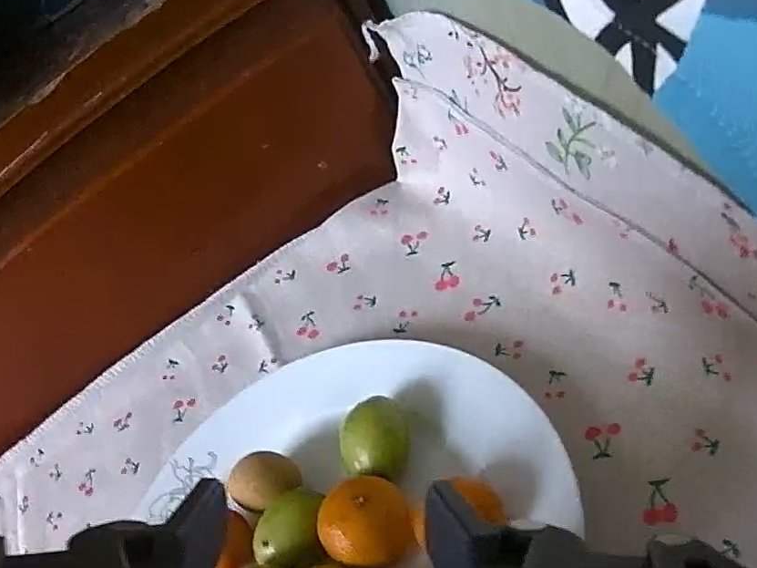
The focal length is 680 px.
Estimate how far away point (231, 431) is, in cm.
32.1
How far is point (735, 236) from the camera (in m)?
0.17
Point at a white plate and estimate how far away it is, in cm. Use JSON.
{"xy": [475, 424], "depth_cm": 25.9}
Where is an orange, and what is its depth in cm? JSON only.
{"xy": [363, 522], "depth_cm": 23.2}
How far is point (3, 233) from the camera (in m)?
0.34
